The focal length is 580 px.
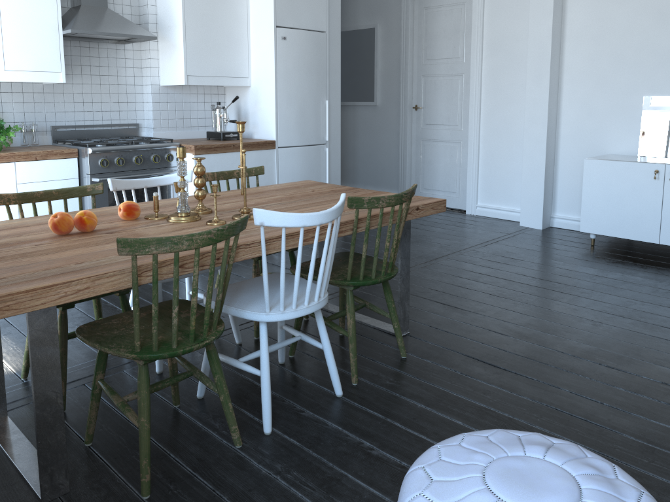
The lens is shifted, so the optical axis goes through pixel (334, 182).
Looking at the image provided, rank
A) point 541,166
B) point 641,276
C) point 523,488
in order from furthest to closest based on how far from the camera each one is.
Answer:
point 541,166 > point 641,276 > point 523,488

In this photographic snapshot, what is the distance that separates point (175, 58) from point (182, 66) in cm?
13

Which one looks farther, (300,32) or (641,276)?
(300,32)

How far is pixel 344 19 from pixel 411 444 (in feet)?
19.4

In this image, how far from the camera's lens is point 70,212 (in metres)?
2.54

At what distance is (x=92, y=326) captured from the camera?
197cm

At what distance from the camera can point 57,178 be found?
3917 mm

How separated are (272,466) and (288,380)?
59 cm

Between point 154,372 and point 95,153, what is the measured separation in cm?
191

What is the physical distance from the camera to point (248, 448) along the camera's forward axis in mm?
2015

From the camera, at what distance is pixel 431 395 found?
7.80 ft

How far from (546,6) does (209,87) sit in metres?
3.11

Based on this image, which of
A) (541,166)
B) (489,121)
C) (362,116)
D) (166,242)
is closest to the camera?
(166,242)

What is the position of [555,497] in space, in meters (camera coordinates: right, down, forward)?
(0.46, 0.65, 1.19)

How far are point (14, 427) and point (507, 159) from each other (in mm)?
4842

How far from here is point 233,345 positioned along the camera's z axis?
9.40 ft

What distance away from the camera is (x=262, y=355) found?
6.96 ft

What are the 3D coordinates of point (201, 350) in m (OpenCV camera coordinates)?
(-0.65, 0.82, 2.81)

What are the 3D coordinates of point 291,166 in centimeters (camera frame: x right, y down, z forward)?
(-37, -14, 495)

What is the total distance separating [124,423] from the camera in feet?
7.12

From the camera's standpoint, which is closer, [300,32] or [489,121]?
[300,32]

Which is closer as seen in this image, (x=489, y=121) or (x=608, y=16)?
(x=608, y=16)

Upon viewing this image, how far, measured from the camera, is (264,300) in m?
2.09
